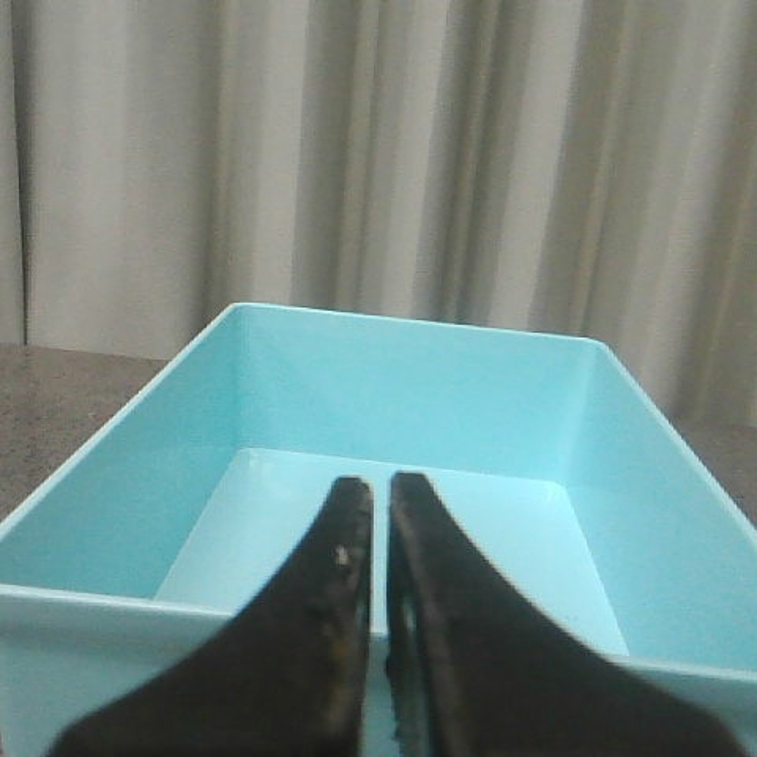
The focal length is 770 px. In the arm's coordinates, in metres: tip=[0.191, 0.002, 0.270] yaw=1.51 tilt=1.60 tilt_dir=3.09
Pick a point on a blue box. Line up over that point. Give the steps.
Blue box: at (155, 532)
Spot straight below the gripper: below the picture
Error right in the picture ≈ -0.078 m
Error up in the picture ≈ 0.214 m
Picture right, in the arm's axes = (cos(yaw), sin(yaw)) = (cos(1.51), sin(1.51)) = (0.061, 0.998)
Picture up, in the arm's axes = (-sin(yaw), cos(yaw)) = (-0.998, 0.061)
Move = error right × picture right + error up × picture up = -0.078 × (0.061, 0.998) + 0.214 × (-0.998, 0.061) = (-0.218, -0.065) m
Target = tip + move = (0.191, 0.002) + (-0.218, -0.065) = (-0.027, -0.063) m
Length of the move = √((-0.218)² + (-0.065)²) = 0.227 m
Lined up already (within 0.02 m)? 0.227 ≥ 0.02, so no
